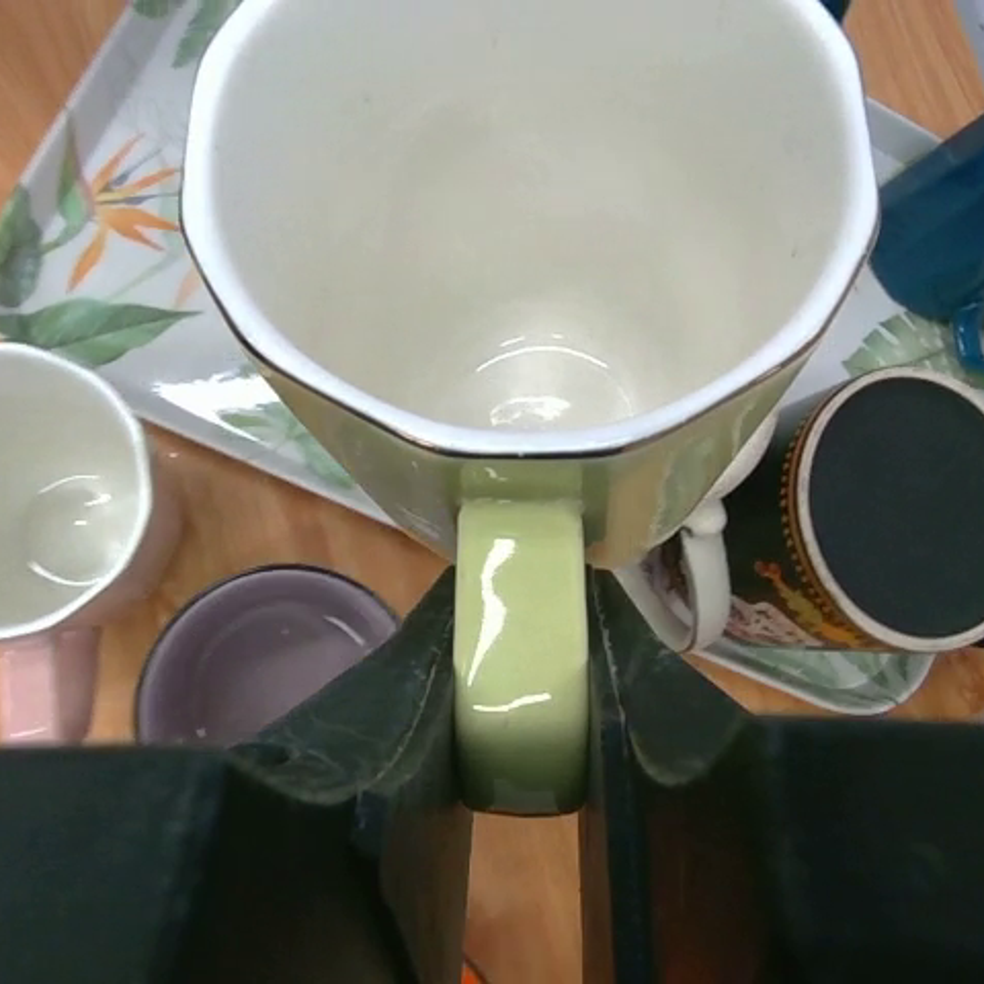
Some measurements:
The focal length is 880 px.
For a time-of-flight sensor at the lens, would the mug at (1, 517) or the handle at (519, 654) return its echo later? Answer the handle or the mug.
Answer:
The mug.
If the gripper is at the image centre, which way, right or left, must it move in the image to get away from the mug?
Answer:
Right.
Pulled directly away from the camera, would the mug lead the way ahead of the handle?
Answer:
Yes.
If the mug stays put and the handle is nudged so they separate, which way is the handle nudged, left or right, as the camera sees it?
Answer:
Right.
